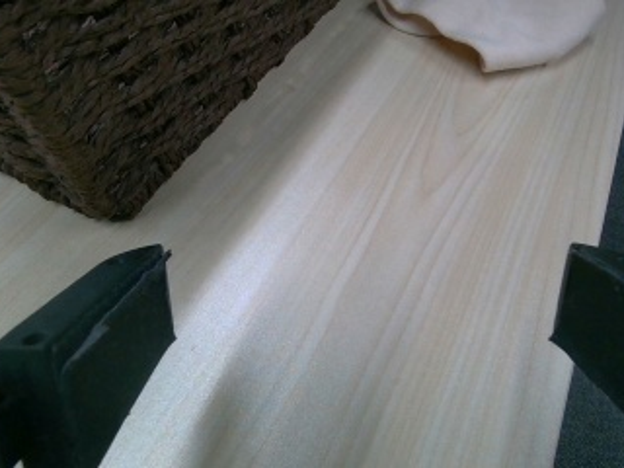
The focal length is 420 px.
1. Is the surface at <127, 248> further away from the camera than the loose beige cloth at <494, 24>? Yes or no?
No.
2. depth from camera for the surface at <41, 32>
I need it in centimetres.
Its depth is about 10.0 centimetres.
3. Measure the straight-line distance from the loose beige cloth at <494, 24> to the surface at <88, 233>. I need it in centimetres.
~23.5 centimetres
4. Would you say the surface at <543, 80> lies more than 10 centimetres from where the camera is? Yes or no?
Yes.
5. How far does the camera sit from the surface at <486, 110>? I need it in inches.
Roughly 8.0 inches.
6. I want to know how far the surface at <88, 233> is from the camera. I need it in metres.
0.154 metres, roughly.
